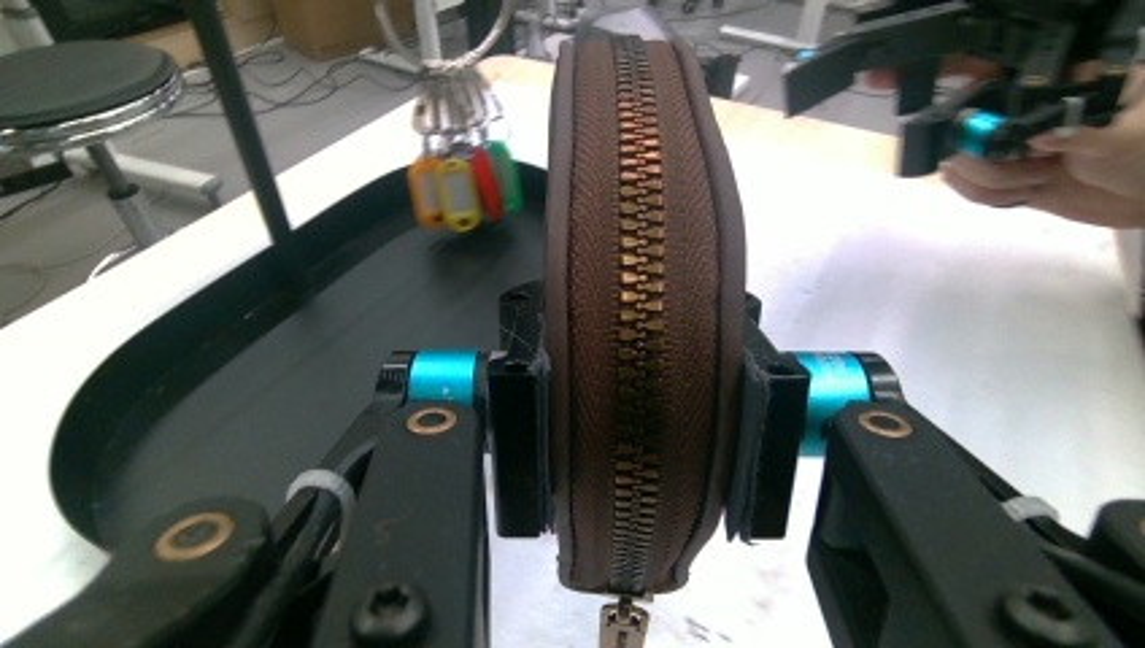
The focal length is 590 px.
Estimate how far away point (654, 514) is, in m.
0.087
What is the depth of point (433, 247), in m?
0.371
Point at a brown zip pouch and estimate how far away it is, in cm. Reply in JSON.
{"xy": [641, 211], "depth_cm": 8.1}
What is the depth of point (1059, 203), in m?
0.297
